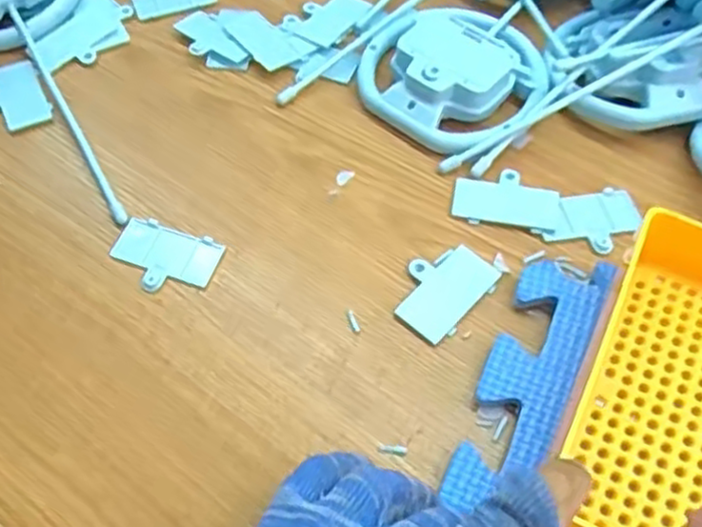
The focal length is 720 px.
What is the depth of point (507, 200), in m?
0.373
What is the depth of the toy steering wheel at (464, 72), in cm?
40.3
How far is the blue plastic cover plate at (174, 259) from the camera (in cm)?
35.8
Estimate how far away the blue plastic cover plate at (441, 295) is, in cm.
34.5
